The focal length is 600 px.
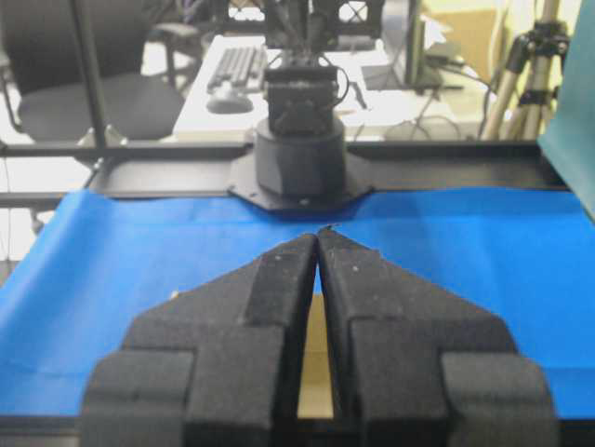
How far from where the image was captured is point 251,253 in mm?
700

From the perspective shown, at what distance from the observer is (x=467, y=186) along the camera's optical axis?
33.48 inches

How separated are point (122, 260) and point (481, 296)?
398mm

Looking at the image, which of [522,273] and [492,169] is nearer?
[522,273]

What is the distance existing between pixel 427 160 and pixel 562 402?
0.49 m

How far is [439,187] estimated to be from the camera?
0.85 meters

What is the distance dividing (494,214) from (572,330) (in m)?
0.23

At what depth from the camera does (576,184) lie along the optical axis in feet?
2.60

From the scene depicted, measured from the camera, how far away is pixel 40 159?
3.103ft

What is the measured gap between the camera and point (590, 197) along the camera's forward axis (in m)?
0.76

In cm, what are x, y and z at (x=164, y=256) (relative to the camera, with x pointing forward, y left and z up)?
(69.8, 15.0, -2.8)

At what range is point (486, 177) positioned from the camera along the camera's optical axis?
875 millimetres

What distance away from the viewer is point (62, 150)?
36.97 inches

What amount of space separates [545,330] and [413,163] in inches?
15.33

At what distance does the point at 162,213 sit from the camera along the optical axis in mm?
783

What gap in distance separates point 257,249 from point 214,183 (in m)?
0.18

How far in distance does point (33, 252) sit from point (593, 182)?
68.0 centimetres

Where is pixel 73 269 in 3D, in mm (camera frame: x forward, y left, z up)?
(674, 245, -42)

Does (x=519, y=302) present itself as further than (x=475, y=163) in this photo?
No

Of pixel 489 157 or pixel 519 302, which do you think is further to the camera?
pixel 489 157

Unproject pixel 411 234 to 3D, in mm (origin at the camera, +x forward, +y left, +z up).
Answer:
(740, -144, -2)
